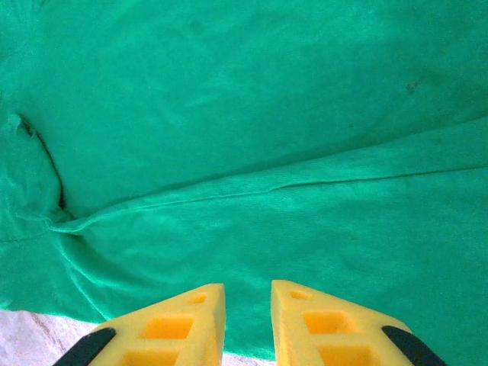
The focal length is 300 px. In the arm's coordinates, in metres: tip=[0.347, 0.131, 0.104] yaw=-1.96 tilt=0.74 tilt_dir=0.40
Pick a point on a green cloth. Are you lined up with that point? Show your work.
Green cloth: at (241, 145)
Going straight down, the gripper lands at: (331, 252)
Offset right in the image ≈ -0.055 m
Offset up in the image ≈ 0.066 m
Image right, in the arm's axes = (cos(yaw), sin(yaw)) = (cos(-1.96), sin(-1.96)) = (-0.379, -0.925)
Image up, in the arm's axes = (-sin(yaw), cos(yaw)) = (0.925, -0.379)
Move = offset right × image right + offset up × image up = -0.055 × (-0.379, -0.925) + 0.066 × (0.925, -0.379) = (0.082, 0.026) m
Goal = tip + move = (0.347, 0.131) + (0.082, 0.026) = (0.429, 0.157) m
Length of the move = √(0.082² + 0.026²) = 0.086 m
Lined up (within 0.02 m)? 0.086 ≥ 0.02, so no
